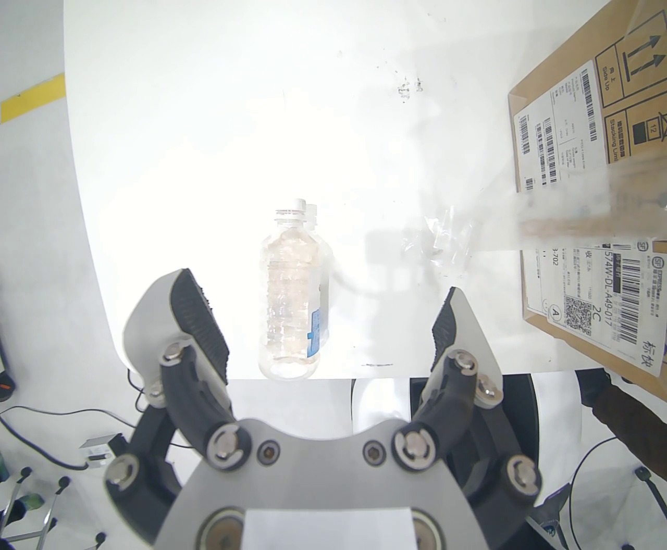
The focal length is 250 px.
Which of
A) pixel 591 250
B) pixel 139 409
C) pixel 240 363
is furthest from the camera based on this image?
pixel 139 409

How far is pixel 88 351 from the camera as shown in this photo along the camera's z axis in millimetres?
1061

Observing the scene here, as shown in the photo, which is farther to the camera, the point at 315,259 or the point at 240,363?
the point at 240,363

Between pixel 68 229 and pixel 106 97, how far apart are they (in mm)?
1106

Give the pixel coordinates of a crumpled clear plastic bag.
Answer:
[447,240]

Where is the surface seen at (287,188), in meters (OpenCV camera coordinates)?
(-0.040, -0.099, 0.275)

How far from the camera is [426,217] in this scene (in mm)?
266

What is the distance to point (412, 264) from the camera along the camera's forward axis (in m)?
0.277

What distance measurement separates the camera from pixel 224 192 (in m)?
0.283

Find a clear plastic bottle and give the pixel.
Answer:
[291,298]

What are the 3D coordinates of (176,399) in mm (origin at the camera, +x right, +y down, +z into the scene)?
(-42, 35, 70)

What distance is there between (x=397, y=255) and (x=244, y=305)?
191 millimetres

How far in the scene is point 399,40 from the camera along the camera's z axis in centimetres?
23.6

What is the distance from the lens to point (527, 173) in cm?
23.2

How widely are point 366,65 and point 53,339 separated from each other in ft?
5.324

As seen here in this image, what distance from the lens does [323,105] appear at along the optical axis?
0.256 m

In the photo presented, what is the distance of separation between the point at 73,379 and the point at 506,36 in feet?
5.807

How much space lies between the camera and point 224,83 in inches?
10.26

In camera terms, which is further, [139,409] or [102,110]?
[139,409]
